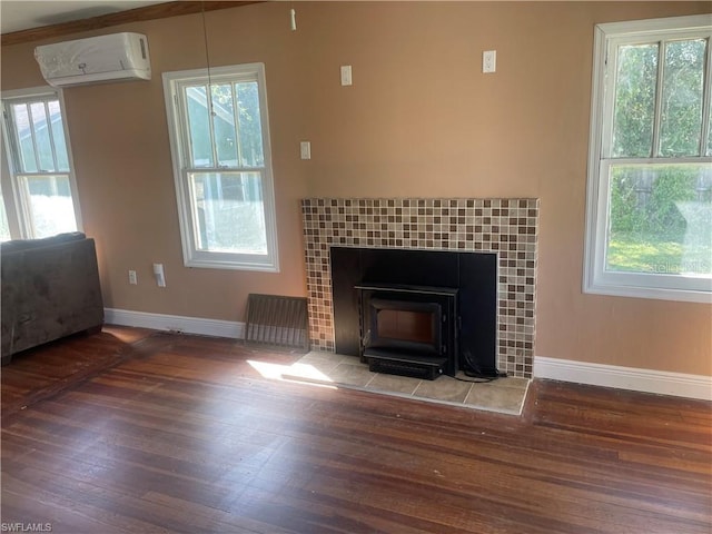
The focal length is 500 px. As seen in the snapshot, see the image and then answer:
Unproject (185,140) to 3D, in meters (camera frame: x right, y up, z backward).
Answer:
(-1.33, 0.99, -3.89)

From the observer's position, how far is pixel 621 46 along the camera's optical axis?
265cm

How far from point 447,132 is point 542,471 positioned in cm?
194

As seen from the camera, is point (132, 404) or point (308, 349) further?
point (308, 349)

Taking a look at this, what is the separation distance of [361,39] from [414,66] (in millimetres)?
400

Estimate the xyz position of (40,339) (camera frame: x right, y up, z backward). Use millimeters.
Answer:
(-2433, -562, -3836)

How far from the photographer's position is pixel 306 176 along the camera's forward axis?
3.51 meters

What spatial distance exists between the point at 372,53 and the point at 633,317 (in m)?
2.23

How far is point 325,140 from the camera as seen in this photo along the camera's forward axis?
11.1 ft

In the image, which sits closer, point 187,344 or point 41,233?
point 187,344

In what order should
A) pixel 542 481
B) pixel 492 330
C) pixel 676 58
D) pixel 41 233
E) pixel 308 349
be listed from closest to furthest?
pixel 542 481
pixel 676 58
pixel 492 330
pixel 308 349
pixel 41 233

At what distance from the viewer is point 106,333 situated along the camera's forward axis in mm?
4305

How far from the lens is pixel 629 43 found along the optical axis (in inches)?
104

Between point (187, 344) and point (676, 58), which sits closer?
point (676, 58)

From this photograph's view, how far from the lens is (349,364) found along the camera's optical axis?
340cm

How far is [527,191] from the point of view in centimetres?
293

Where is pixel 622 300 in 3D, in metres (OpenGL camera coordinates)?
(1.53, -0.19, -2.85)

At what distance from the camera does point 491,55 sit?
113 inches

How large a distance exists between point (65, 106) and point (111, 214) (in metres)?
0.99

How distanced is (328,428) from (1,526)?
1428mm

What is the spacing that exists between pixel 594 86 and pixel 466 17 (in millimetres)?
822

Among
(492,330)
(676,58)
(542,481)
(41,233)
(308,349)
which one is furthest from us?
(41,233)

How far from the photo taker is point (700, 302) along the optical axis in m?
2.69
